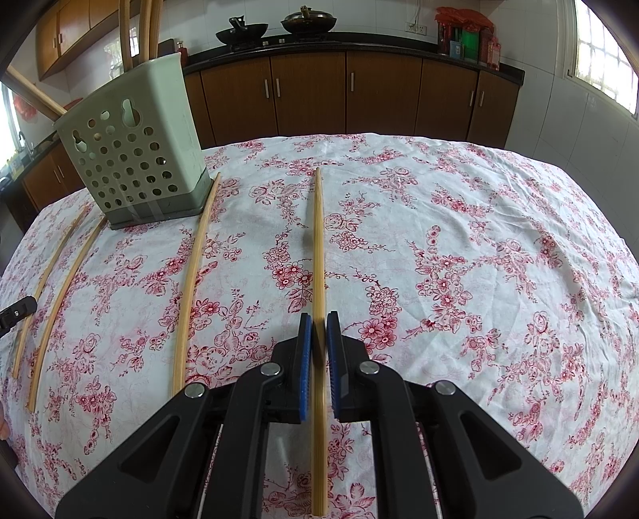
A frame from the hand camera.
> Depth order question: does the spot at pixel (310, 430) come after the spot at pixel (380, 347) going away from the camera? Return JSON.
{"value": false}
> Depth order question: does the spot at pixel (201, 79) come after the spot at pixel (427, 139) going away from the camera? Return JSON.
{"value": true}
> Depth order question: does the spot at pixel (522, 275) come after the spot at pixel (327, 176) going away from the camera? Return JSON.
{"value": false}
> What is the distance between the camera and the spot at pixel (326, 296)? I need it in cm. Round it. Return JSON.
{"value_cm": 14}
